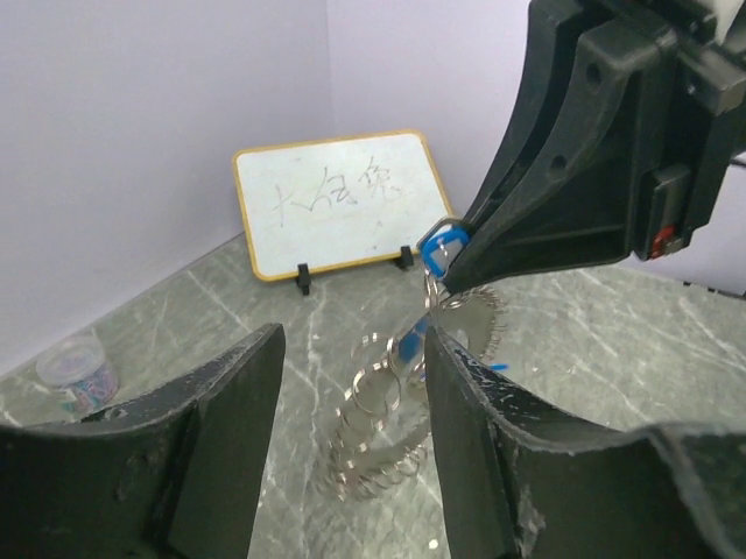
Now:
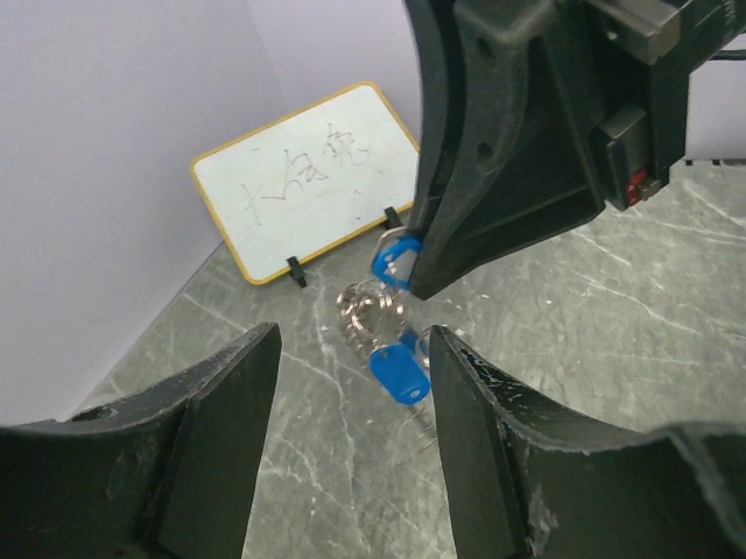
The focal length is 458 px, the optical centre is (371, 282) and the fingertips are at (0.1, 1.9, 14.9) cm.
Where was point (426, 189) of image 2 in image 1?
[489, 191]
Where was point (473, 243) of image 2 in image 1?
[512, 253]
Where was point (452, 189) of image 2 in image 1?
[517, 192]
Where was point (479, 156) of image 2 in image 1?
[552, 166]
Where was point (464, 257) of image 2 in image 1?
[500, 264]
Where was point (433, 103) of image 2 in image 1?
[522, 121]
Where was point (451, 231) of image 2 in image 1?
[503, 229]
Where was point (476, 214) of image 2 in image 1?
[527, 223]
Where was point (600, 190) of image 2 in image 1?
[631, 236]
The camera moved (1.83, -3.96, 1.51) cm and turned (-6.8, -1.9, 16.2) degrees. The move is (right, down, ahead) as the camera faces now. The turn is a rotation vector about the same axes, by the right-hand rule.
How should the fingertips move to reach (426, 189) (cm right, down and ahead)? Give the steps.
Same point in image 1: (489, 191)
Lens distortion: small
With the camera's turn undone = (489, 191) rotated by (6.8, 1.9, -16.2) degrees = (470, 99)
Parallax in y = 99 − 189 = -90 px
Pixels from centre = 99 − 282 = -183 px
Depth = (focal length × move down − pixels from centre × move ahead) ÷ parallax = (458 × (-3.96) − (-183) × 1.51) ÷ (-90) = (-1813.68 − (-276.33)) ÷ (-90) = -1537.35 ÷ (-90) = 17.1 cm
Right of the camera = (x − centre x) × depth ÷ focal length = (426 − 371) × 17.1 ÷ 458 = 2.1 cm
Down from the camera = (y − centre y) × depth ÷ focal length = (189 − 282) × 17.1 ÷ 458 = -3.5 cm
From the fingertips = (right, down, depth) − fingertips = (2.1, -3.5, 17.1) − (0.1, 1.9, 14.9) = (2.0, -5.4, 2.2) cm
Between the fingers? no
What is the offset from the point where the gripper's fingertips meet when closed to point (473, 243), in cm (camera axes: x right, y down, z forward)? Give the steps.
Same point in image 1: (512, 253)
Lens distortion: small
With the camera's turn undone = (512, 253) rotated by (6.8, 1.9, -16.2) degrees = (510, 156)
Parallax in y = 156 − 243 = -87 px
Pixels from centre = 156 − 282 = -126 px
Depth = (focal length × move down − pixels from centre × move ahead) ÷ parallax = (458 × (-3.96) − (-126) × 1.51) ÷ (-87) = (-1813.68 − (-190.26)) ÷ (-87) = -1623.42 ÷ (-87) = 18.7 cm
Right of the camera = (x − centre x) × depth ÷ focal length = (473 − 371) × 18.7 ÷ 458 = 4.2 cm
Down from the camera = (y − centre y) × depth ÷ focal length = (243 − 282) × 18.7 ÷ 458 = -1.6 cm
From the fingertips = (right, down, depth) − fingertips = (4.2, -1.6, 18.7) − (0.1, 1.9, 14.9) = (4.1, -3.5, 3.8) cm
Between the fingers? no
